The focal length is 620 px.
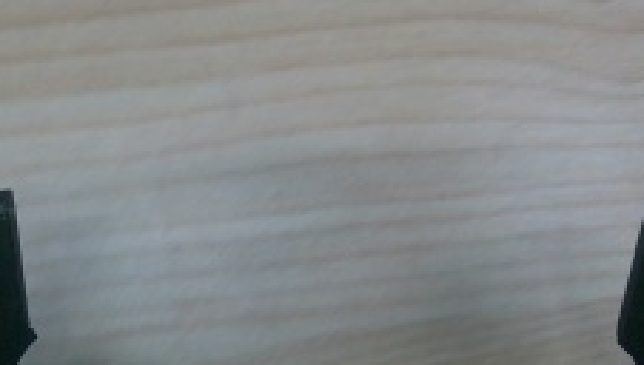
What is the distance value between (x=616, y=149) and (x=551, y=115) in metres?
0.015

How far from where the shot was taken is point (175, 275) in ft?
0.371

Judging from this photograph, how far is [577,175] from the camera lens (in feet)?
0.439

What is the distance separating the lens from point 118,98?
13.0 cm

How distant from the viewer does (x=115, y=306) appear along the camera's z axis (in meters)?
0.109

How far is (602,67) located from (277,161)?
80mm

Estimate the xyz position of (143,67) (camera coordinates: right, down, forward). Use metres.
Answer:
(-0.040, -0.026, 0.135)

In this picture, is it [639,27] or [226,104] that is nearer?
[226,104]

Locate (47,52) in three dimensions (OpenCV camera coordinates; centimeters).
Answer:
(-6.2, -2.9, 13.4)

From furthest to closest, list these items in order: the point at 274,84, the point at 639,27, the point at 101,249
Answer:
the point at 639,27
the point at 274,84
the point at 101,249

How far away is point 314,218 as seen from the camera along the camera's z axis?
0.122m

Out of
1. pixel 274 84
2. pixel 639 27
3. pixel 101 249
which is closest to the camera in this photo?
pixel 101 249

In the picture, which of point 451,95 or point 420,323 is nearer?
point 420,323

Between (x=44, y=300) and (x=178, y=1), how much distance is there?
0.077 m

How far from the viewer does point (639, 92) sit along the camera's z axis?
0.147m

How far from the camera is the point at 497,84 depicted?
143 mm

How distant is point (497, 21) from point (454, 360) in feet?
0.274

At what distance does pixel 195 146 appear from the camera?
12.7 centimetres

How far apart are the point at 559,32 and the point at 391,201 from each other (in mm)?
64

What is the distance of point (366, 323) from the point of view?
113 millimetres

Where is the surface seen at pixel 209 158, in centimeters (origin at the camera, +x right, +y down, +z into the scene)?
(-2.3, -0.5, 12.6)

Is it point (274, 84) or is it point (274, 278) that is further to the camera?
point (274, 84)

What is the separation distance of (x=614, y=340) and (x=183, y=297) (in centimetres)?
7.9
